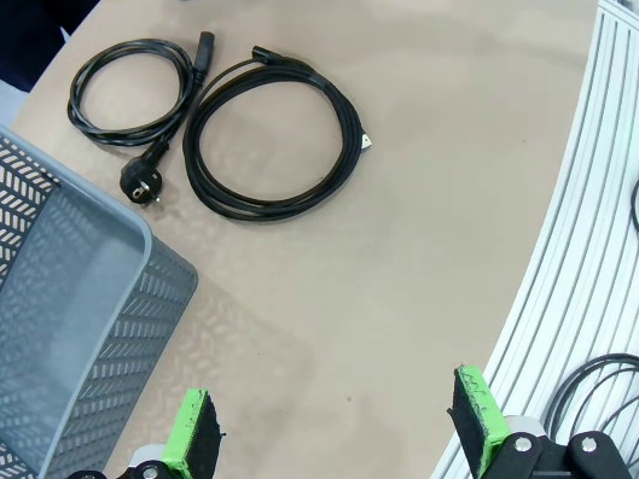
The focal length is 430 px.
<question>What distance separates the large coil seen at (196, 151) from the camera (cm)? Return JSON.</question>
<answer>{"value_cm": 40.0}</answer>
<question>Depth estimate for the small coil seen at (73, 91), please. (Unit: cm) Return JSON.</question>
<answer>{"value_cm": 42.4}</answer>
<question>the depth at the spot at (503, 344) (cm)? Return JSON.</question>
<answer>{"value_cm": 50.1}</answer>
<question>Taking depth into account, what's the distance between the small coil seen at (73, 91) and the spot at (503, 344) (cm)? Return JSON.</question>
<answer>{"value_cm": 59.9}</answer>
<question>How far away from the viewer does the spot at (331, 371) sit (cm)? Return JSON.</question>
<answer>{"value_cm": 35.8}</answer>
